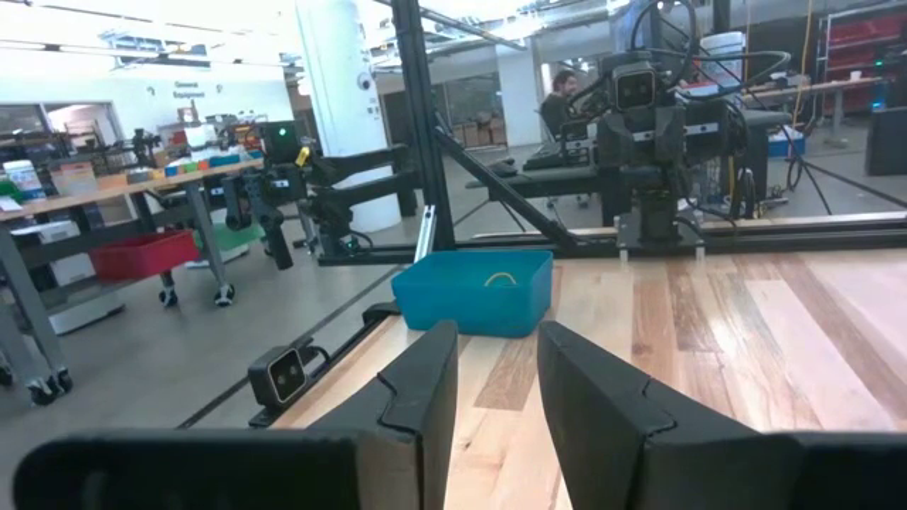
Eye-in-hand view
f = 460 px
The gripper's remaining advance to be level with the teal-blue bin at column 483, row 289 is 377 millimeters.
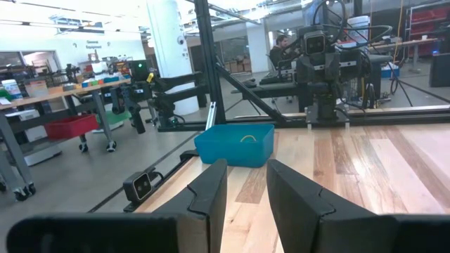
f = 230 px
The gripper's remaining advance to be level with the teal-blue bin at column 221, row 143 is 391 millimeters.
